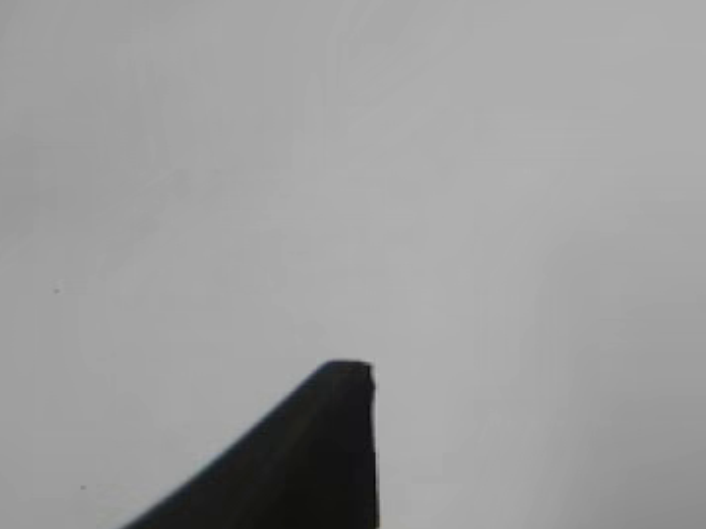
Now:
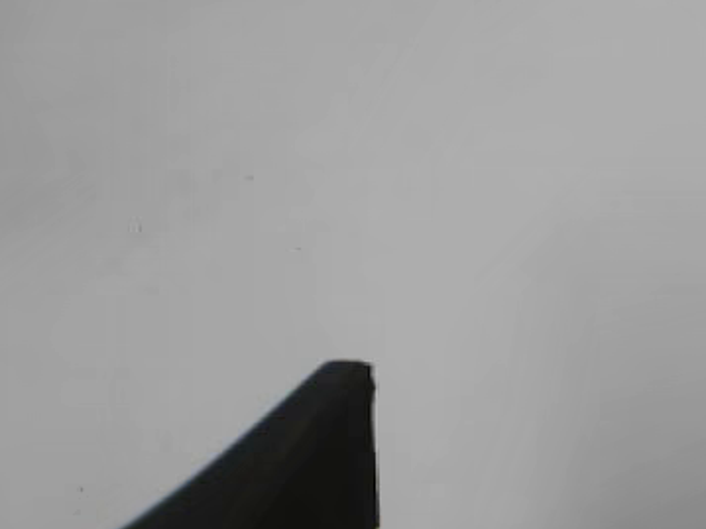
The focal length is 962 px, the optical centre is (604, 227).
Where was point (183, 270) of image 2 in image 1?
[185, 270]
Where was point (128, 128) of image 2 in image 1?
[130, 129]
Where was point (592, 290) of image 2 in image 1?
[593, 290]
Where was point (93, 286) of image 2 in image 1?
[95, 285]
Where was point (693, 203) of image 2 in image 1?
[693, 204]
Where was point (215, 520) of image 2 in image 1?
on the gripper
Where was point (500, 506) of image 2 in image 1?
[501, 505]
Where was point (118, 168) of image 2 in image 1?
[120, 168]
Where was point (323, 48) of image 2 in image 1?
[324, 48]
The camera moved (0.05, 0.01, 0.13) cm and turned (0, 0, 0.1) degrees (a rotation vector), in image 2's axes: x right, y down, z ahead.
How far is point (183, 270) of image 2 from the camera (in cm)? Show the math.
Match in image 1: (185, 270)
Lens distortion: small
With the camera's turn undone = (185, 270) rotated by (0, 0, -0.1) degrees = (185, 271)
Disparity in x = 185 − 183 = 2 px, too small to triangulate
Estimated depth ≈ 41.0 cm
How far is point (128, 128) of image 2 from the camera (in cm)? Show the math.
Match in image 1: (130, 129)
Lens distortion: small
With the camera's turn undone = (130, 129) rotated by (0, 0, -0.1) degrees = (130, 130)
Disparity in x = 130 − 128 = 2 px, too small to triangulate
Estimated depth ≈ 45.4 cm
